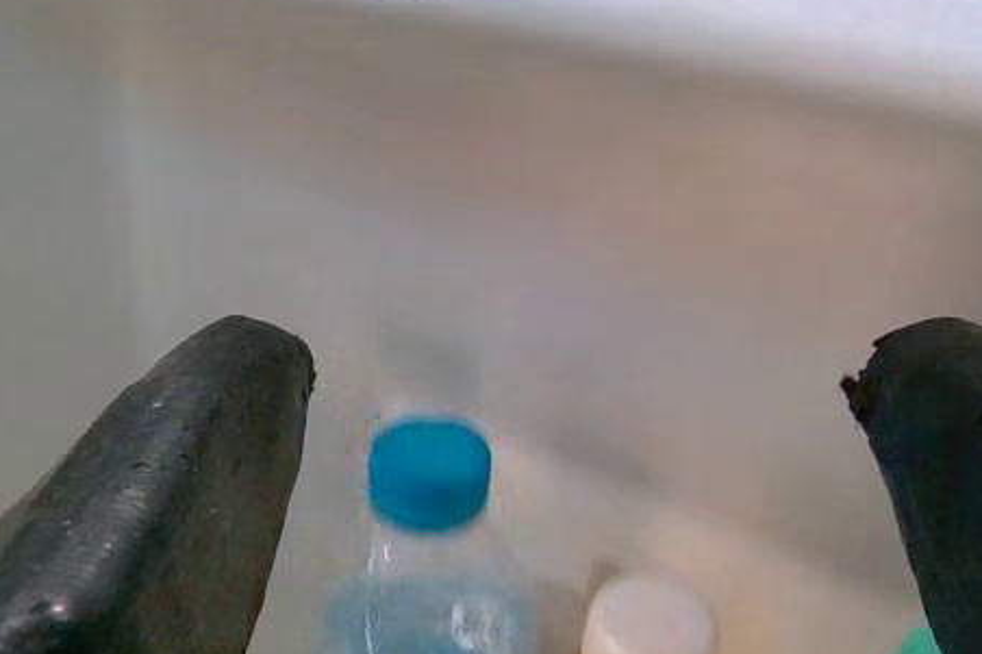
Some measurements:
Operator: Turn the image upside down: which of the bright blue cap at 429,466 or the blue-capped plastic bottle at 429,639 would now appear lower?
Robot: the bright blue cap
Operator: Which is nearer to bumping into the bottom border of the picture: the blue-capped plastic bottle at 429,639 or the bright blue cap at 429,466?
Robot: the blue-capped plastic bottle
